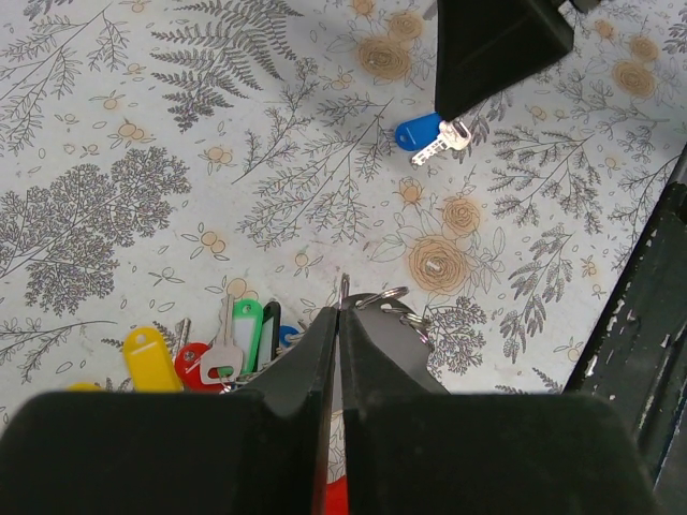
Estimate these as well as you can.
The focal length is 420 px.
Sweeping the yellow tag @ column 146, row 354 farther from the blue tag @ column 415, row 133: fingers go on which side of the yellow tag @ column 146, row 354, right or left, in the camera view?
right
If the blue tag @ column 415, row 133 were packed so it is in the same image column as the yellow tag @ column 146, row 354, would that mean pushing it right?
no
